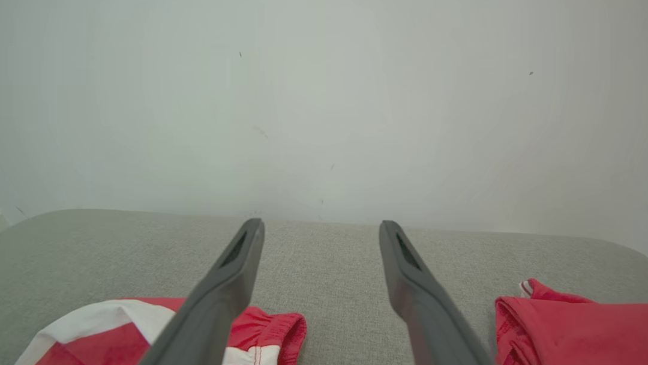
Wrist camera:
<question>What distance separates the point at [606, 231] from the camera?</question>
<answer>25.1 inches</answer>
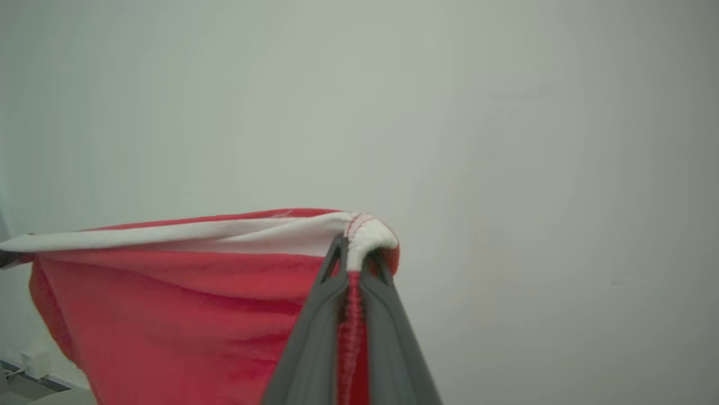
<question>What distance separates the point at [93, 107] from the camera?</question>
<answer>26.4 inches</answer>
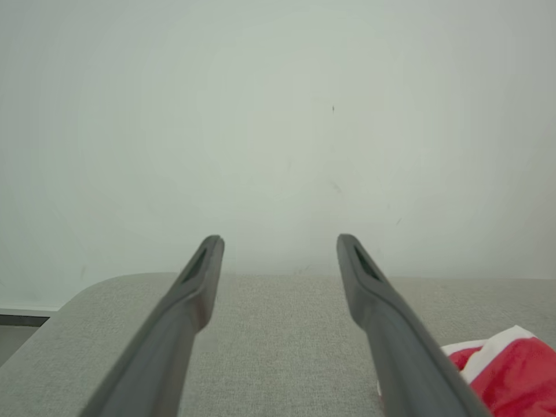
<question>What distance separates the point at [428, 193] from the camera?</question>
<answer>25.3 inches</answer>
